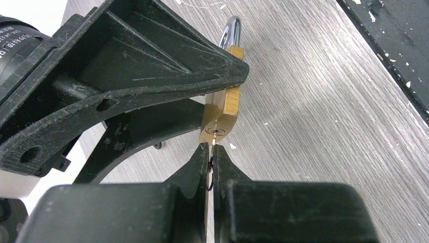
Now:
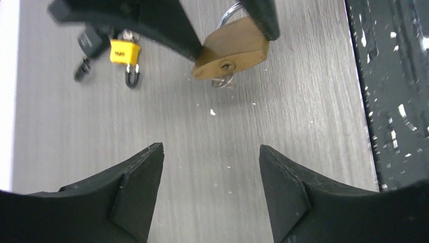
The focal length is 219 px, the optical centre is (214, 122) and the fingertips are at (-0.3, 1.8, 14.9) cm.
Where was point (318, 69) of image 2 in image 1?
[316, 59]
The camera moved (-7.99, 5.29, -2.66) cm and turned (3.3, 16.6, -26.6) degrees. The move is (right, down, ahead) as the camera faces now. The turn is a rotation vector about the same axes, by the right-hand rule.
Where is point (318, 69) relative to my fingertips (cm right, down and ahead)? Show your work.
Match in image 1: (316, 59)
Lens distortion: small
Without the rotation = (316, 59) rotated by (-3.3, -16.6, 26.6) degrees = (260, 110)
Disparity in x = 260 − 318 = -58 px
Pixels from centre = 260 − 214 = 46 px
Depth = (focal length × move right − pixels from centre × move ahead) / disparity = (219 × (-7.99) − 46 × (-2.66)) / (-58) = (-1749.81 − (-122.36)) / (-58) = -1627.45 / (-58) = 28.1 cm
Right of the camera = (x − centre x) × depth / focal length = (318 − 214) × 28.1 / 219 = 13.3 cm
Down from the camera = (y − centre y) × depth / focal length = (69 − 122) × 28.1 / 219 = -6.8 cm
Offset = (right, down, depth) − fingertips = (13.3, -6.8, 28.1) − (-0.3, 1.8, 14.9) = (13.6, -8.6, 13.2) cm
Between the fingers? no
